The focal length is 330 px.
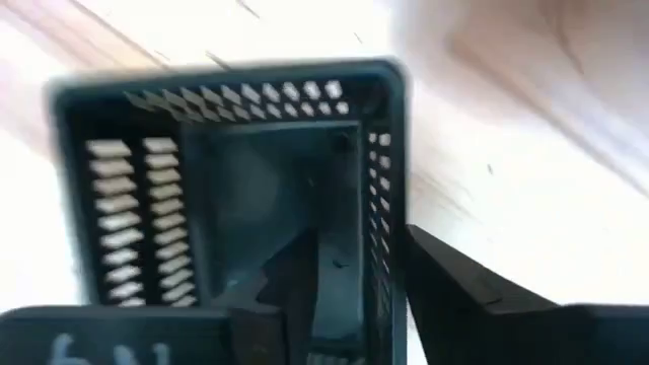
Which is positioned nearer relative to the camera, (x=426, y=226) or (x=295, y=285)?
(x=295, y=285)

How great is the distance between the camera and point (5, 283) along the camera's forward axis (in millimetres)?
185

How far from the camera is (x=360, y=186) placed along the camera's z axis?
14.8 cm

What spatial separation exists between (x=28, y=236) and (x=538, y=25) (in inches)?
10.63

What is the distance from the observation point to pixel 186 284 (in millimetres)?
157

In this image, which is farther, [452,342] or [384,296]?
[384,296]

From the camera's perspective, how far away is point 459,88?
0.458ft

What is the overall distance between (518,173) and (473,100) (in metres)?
0.038

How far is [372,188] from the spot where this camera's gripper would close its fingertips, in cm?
3.2

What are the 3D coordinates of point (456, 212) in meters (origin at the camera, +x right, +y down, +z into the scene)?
(0.058, 0.012, 0.149)

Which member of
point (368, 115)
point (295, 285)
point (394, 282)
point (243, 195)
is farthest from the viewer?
point (243, 195)

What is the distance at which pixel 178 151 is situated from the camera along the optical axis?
0.500ft

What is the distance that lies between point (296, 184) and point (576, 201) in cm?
12.3

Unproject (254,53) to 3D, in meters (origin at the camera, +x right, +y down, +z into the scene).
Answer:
(-0.033, -0.059, 0.147)

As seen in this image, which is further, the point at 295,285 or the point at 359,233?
the point at 359,233

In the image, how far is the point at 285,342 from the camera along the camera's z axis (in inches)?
2.24

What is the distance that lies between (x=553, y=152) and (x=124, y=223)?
0.589 ft

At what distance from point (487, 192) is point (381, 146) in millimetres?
61

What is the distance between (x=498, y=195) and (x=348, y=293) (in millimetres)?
82

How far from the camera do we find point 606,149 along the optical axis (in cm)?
13.7

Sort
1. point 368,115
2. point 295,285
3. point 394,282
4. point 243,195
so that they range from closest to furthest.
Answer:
point 295,285
point 394,282
point 368,115
point 243,195

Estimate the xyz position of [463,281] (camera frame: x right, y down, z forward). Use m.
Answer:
(0.028, 0.020, 0.068)

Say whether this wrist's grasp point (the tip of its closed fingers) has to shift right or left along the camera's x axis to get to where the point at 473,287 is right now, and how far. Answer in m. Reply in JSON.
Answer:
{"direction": "right", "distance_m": 0.019}

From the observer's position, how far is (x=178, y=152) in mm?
152

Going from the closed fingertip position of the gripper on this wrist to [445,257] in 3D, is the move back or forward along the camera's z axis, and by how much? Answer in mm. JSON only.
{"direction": "back", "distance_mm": 29}

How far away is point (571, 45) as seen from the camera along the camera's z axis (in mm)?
132

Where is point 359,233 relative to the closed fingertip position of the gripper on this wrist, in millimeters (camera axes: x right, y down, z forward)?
(4, 4, 43)
